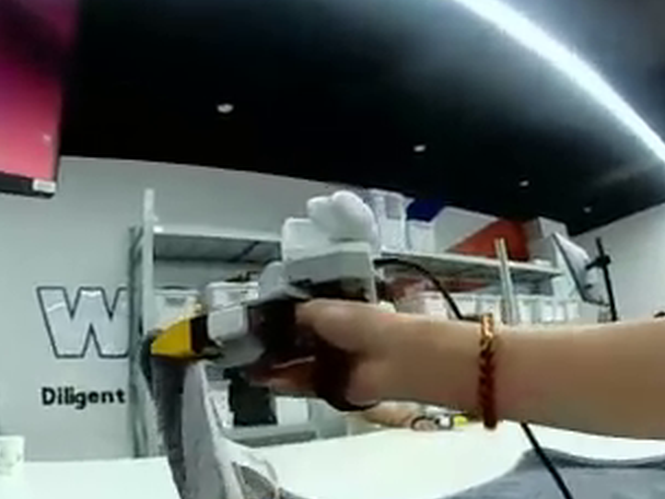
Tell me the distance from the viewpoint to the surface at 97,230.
roughly 2.731 m
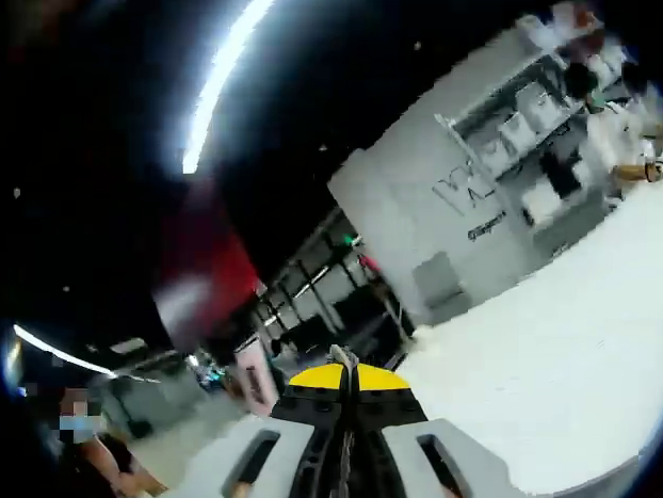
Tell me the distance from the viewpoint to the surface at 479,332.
roughly 0.504 m
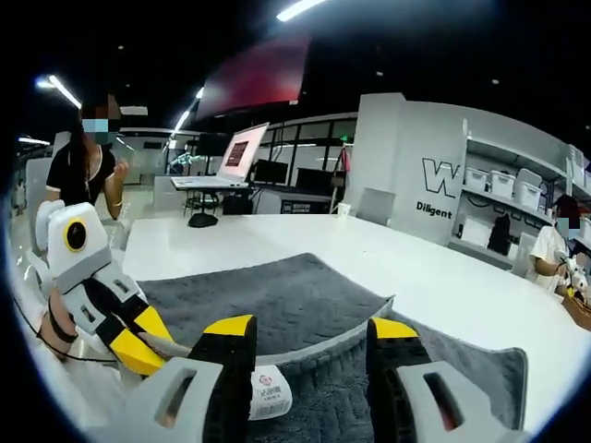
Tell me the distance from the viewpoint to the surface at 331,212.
roughly 2.926 m
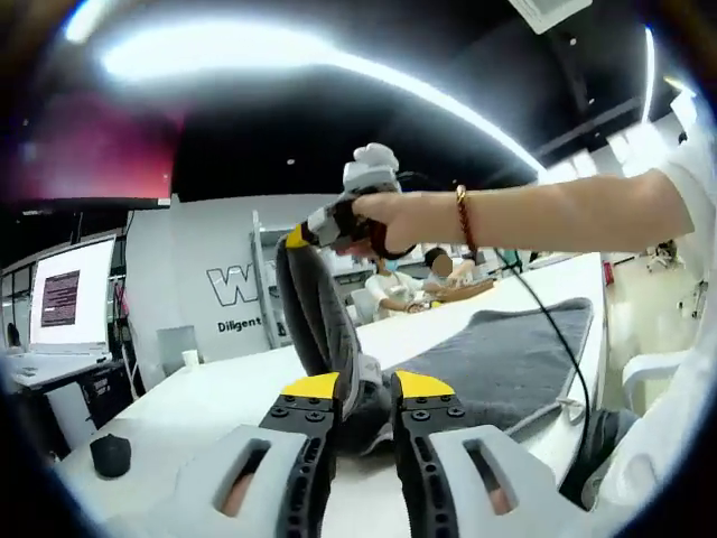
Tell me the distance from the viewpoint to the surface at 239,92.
roughly 1.428 m
